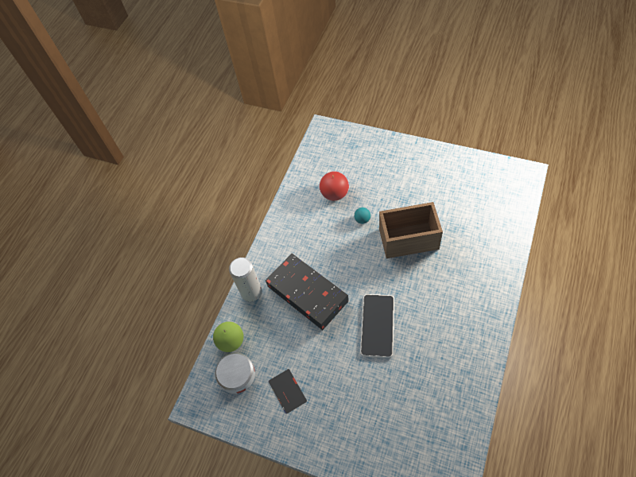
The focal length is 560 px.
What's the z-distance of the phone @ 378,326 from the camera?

around 128 centimetres

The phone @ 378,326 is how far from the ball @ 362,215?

around 29 centimetres

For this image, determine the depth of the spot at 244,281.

around 125 centimetres

